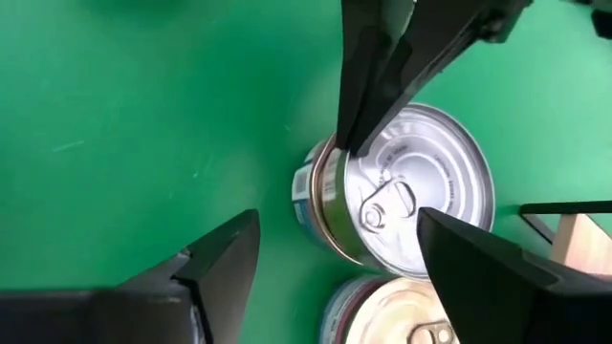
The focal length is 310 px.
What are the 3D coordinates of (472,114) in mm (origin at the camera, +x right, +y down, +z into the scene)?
(152, -52, 280)

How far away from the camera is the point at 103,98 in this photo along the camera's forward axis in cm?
17.0

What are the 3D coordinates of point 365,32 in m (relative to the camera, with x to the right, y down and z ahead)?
(0.023, -0.054, 0.119)

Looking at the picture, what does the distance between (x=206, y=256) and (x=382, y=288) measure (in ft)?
0.426

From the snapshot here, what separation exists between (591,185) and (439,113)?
0.302 meters

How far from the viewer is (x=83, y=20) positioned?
171mm

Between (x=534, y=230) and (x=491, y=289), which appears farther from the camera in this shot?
(x=534, y=230)

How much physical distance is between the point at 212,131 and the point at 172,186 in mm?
41

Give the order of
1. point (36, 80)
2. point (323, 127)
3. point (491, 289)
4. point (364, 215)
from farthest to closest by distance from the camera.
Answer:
1. point (323, 127)
2. point (36, 80)
3. point (364, 215)
4. point (491, 289)

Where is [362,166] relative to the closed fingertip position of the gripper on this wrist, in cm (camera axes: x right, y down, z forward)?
(1.6, -2.1, 3.4)

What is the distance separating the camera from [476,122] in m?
0.281

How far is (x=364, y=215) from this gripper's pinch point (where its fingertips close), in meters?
0.034

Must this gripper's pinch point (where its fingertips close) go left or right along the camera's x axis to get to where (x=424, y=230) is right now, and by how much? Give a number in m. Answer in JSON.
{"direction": "right", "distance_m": 0.028}

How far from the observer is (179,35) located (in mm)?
191

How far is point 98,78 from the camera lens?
0.171 meters

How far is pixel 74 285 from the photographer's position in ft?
0.507

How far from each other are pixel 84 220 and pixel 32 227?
0.071 ft

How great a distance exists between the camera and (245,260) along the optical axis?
0.302ft

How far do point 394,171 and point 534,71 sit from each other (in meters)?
0.288

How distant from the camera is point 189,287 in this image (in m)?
0.060

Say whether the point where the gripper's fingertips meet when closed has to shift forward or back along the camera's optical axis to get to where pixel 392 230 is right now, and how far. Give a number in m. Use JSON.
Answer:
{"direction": "forward", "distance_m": 0.033}

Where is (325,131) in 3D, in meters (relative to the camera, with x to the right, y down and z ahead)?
(0.014, -0.029, 0.221)

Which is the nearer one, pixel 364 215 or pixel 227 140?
pixel 364 215

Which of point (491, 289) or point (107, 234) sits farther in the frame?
point (107, 234)

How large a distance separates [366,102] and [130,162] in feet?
0.432

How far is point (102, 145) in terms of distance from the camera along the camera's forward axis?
0.548ft

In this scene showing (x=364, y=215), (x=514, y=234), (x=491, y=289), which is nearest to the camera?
(x=491, y=289)
